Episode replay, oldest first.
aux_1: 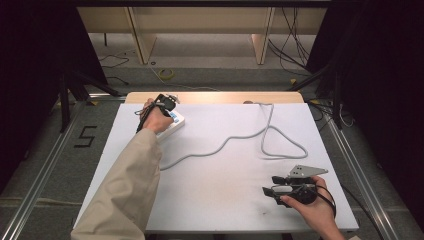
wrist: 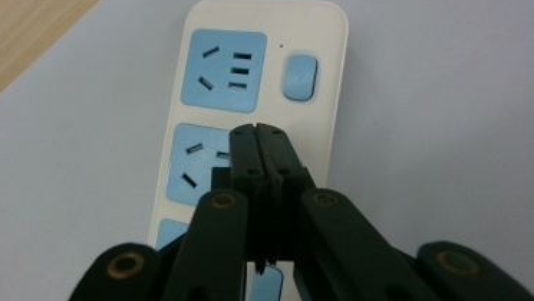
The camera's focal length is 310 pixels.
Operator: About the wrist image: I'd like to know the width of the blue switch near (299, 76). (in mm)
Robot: Approx. 12 millimeters.
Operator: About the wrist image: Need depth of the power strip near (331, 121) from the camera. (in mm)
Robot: Approx. 120 millimeters.
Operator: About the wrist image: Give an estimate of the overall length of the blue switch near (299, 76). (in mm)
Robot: Approx. 19 millimeters.
